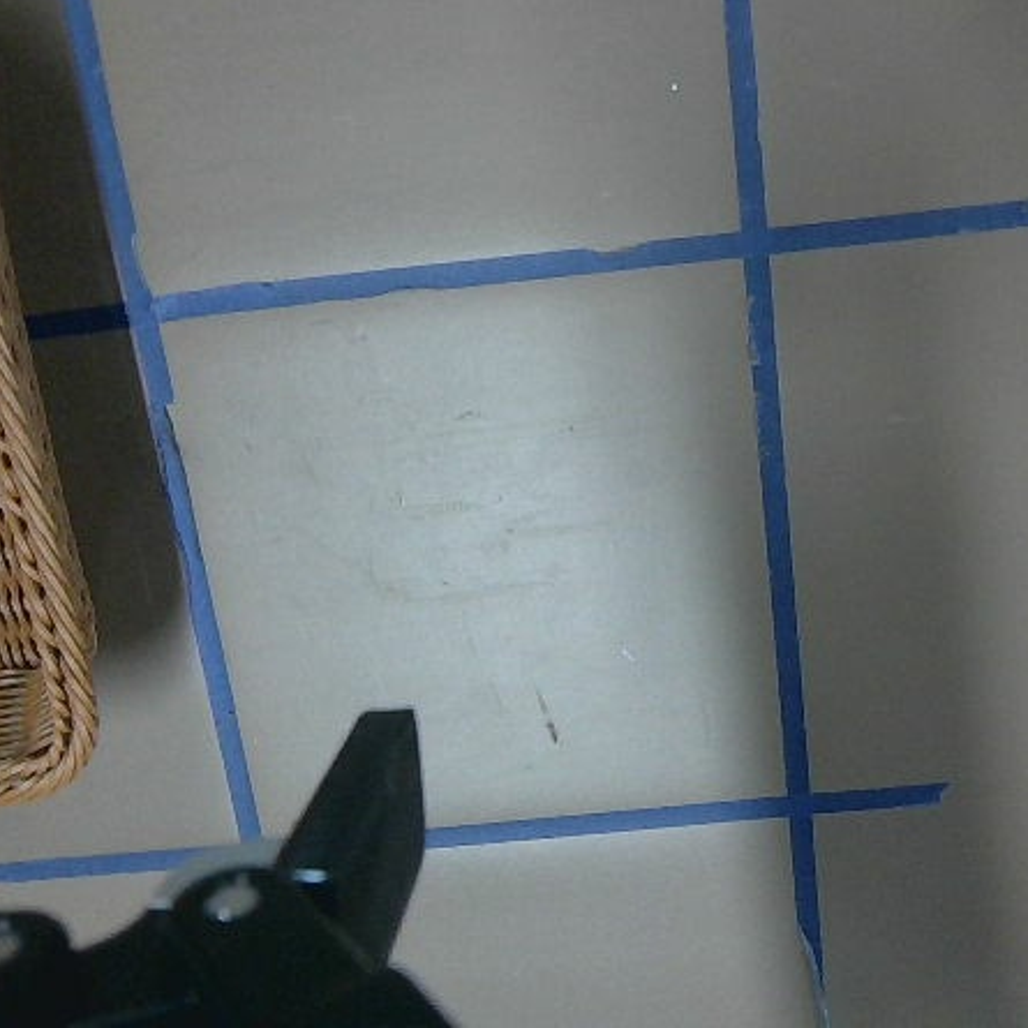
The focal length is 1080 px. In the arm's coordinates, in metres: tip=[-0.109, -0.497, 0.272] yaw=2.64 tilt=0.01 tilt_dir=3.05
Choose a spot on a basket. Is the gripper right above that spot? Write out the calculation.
Basket: at (3, 714)
Spot straight below the gripper: (707, 427)
Offset right in the picture ≈ -0.272 m
Offset up in the picture ≈ -0.103 m
Picture right, in the arm's axes = (cos(yaw), sin(yaw)) = (cos(2.64), sin(2.64)) = (-0.877, 0.481)
Picture up, in the arm's axes = (-sin(yaw), cos(yaw)) = (-0.481, -0.877)
Move = offset right · picture right + offset up · picture up = -0.272 · (-0.877, 0.481) + (-0.103) · (-0.481, -0.877) = (0.288, -0.041) m
Goal = tip + move = (-0.109, -0.497) + (0.288, -0.041) = (0.179, -0.538) m
Length of the move = √(0.288² + (-0.041)²) = 0.291 m
Lined up (within 0.02 m)? 0.291 ≥ 0.02, so no
